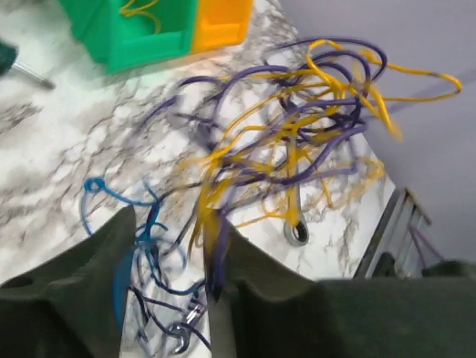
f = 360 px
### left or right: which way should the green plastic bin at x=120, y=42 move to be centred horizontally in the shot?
right

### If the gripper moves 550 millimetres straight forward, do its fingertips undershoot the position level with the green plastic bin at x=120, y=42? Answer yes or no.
no

